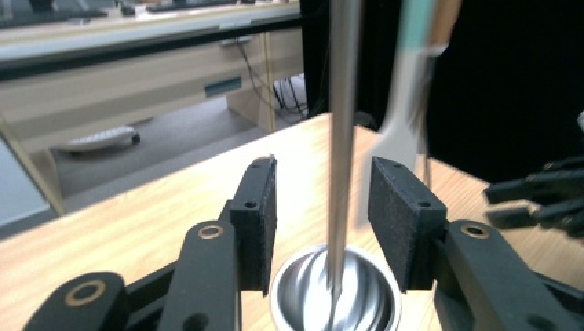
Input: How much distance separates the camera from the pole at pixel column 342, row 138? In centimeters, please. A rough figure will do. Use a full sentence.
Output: The pole at pixel column 342, row 138 sits 22 centimeters from the camera.
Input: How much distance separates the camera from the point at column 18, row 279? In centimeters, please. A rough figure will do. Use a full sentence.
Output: The point at column 18, row 279 sits 38 centimeters from the camera.
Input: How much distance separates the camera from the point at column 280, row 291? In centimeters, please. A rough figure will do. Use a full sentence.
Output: The point at column 280, row 291 sits 34 centimeters from the camera.
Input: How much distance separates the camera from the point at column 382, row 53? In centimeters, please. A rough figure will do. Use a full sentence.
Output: The point at column 382, row 53 sits 137 centimeters from the camera.
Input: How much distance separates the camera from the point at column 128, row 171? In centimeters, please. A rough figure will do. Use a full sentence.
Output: The point at column 128, row 171 sits 153 centimeters from the camera.
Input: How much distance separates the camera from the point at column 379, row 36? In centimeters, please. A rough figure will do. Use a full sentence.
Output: The point at column 379, row 36 sits 134 centimeters from the camera.
